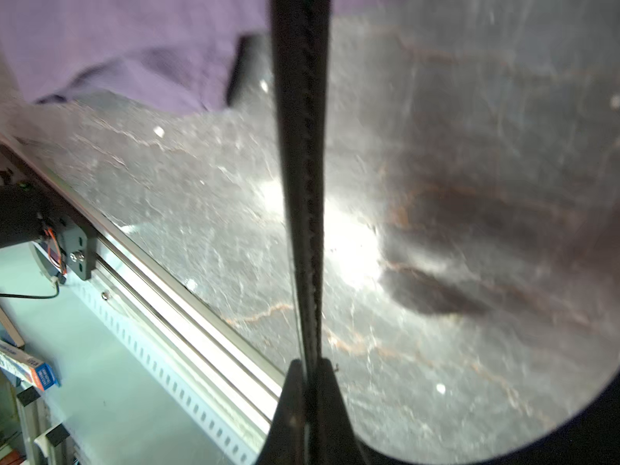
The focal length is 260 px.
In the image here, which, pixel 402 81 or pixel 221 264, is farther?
pixel 221 264

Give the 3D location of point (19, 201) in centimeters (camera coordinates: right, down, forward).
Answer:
(-31.8, -3.2, 28.4)

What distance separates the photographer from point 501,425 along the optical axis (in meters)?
0.144

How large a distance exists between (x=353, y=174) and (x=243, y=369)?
0.186 meters

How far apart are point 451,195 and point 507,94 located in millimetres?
44

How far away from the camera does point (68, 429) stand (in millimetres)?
534

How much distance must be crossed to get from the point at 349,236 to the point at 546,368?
0.113 m

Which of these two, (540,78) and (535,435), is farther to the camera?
(535,435)

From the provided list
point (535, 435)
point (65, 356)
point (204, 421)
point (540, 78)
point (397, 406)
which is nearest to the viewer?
point (540, 78)

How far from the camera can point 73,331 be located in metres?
0.388

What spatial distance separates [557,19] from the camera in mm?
97

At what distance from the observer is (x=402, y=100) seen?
0.126 metres

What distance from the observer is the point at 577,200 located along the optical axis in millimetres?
108

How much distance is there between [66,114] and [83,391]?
1.368 ft

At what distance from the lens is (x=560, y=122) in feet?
0.340

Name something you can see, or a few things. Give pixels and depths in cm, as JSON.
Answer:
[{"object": "trousers", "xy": [123, 49], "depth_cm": 14.4}]

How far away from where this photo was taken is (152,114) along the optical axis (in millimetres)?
206

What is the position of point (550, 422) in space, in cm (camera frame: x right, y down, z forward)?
(12.1, 9.0, 13.3)
